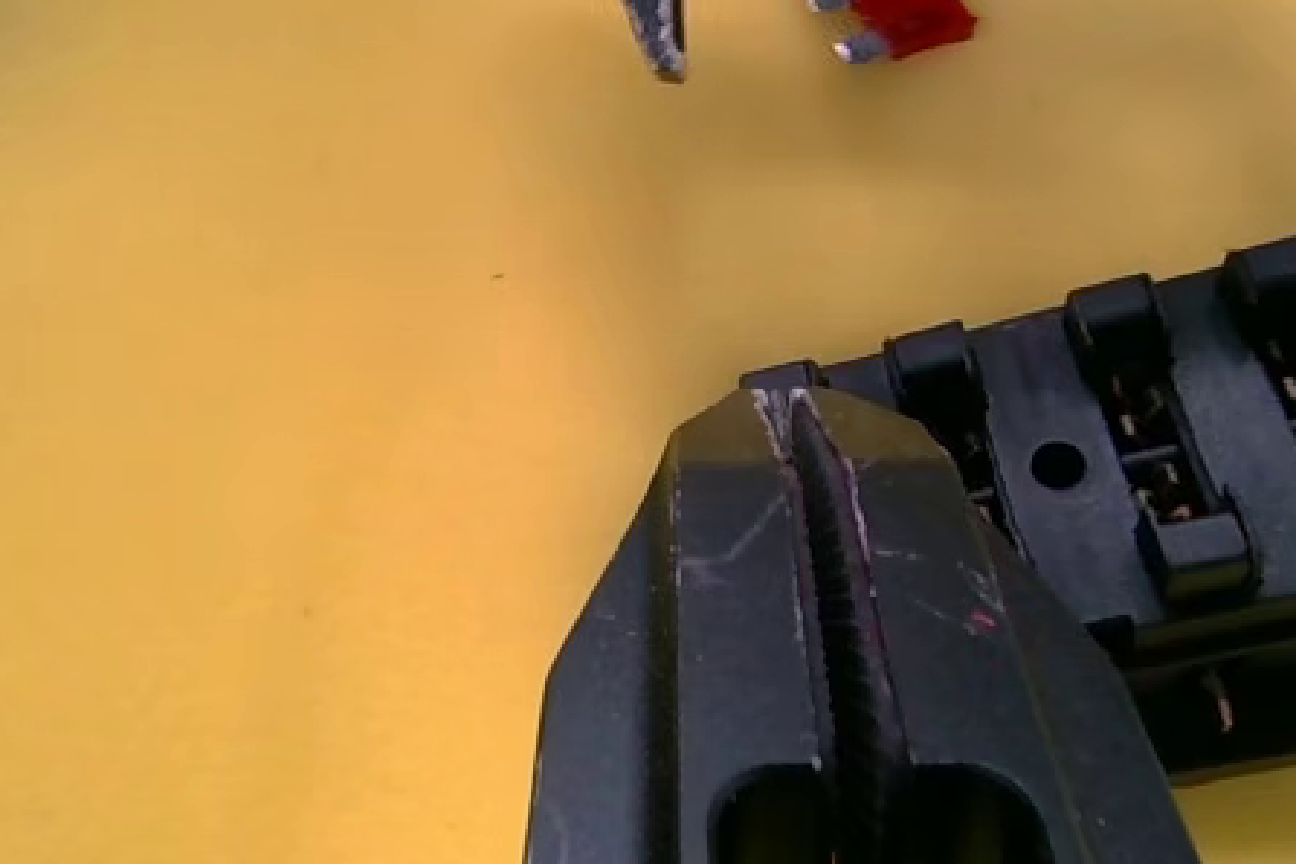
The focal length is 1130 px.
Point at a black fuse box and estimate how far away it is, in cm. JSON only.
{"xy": [1195, 445], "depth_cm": 10.8}
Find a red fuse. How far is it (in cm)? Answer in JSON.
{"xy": [906, 7], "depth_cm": 15.7}
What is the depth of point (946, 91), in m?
0.152
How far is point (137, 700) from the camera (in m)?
0.112
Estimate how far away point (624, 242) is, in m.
0.139
